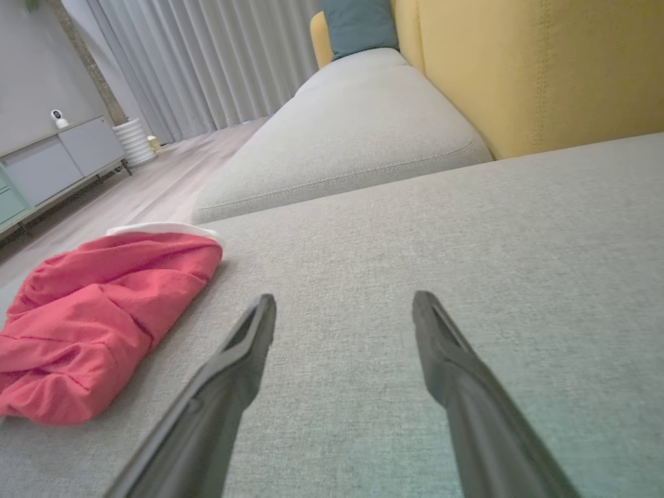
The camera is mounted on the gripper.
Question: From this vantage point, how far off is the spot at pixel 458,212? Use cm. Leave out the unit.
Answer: 27.1

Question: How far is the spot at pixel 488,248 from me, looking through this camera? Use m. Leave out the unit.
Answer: 0.221

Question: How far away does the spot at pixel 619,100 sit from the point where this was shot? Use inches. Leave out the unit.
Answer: 16.2

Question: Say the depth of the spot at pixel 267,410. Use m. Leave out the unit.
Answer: 0.165

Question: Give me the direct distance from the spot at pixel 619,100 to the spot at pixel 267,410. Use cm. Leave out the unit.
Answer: 52.5

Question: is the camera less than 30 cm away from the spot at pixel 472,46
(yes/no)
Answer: no

